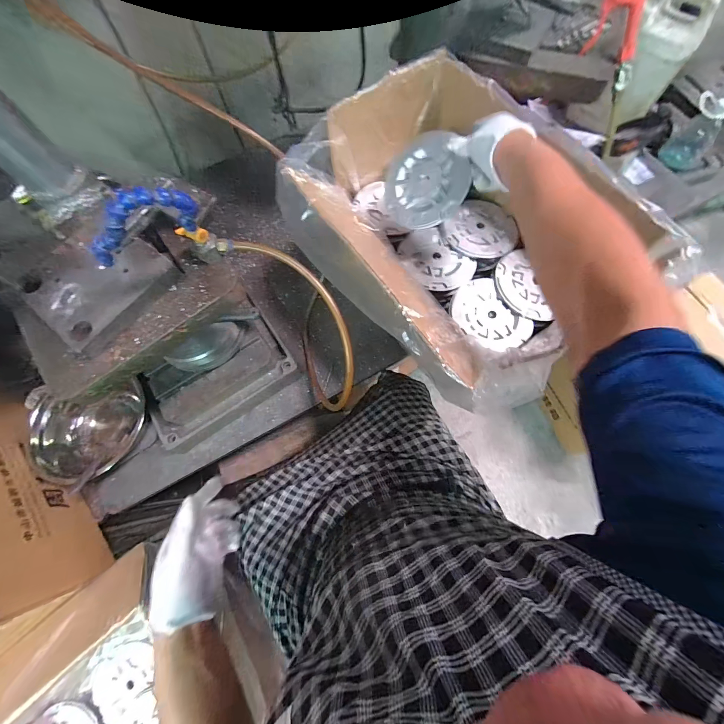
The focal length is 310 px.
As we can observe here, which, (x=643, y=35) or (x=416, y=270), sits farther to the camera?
(x=643, y=35)

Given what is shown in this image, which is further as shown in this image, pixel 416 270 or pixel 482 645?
pixel 416 270

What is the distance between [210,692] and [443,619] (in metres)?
0.285

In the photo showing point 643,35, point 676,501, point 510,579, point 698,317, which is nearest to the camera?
point 676,501

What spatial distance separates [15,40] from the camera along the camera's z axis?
0.616 meters

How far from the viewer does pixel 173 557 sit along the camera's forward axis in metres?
0.336

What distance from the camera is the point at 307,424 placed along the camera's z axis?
1.049m

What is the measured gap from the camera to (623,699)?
7.1 centimetres

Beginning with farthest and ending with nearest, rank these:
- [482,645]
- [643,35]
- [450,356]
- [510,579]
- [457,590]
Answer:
1. [643,35]
2. [450,356]
3. [457,590]
4. [510,579]
5. [482,645]

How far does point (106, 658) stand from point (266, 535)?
1.360 ft

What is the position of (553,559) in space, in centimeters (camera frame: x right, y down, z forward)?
(12.5, 12.9, 20.5)

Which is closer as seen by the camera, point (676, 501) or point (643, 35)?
point (676, 501)

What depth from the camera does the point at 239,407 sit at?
2.115 ft

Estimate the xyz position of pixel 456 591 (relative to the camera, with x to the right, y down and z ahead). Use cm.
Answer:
(6.9, 16.9, 23.1)

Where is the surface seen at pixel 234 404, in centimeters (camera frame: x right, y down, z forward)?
(-26.3, 8.7, 64.7)

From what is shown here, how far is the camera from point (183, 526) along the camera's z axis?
0.345 m

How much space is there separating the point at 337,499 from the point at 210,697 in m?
0.260

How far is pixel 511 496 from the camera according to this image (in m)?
1.215

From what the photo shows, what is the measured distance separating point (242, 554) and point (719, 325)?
140.1 cm

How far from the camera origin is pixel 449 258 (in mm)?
567

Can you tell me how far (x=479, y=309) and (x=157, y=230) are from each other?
0.504 m

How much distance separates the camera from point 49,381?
15.24 inches

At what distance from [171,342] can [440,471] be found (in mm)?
455
